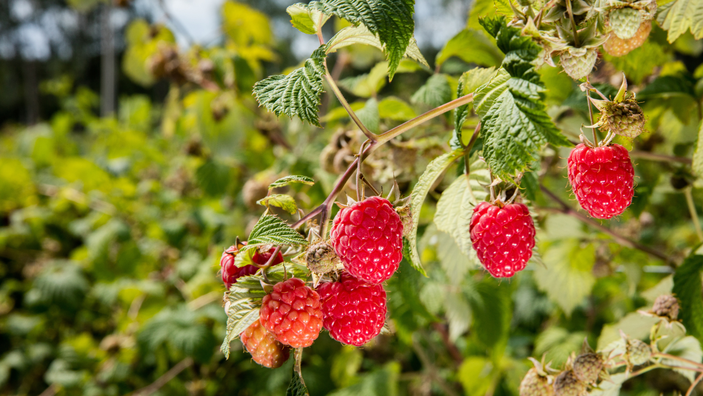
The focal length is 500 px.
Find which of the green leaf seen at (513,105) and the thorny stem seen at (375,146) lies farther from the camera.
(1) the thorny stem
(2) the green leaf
(1) the thorny stem
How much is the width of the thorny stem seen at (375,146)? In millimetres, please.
2 millimetres
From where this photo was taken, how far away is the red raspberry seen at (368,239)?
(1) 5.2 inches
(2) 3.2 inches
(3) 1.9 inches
(1) 5.2 inches
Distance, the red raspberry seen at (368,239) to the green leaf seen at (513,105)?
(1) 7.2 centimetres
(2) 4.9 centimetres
(2) 4.9 centimetres
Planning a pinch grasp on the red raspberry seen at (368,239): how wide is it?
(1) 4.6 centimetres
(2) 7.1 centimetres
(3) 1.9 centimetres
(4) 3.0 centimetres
(3) 1.9 centimetres
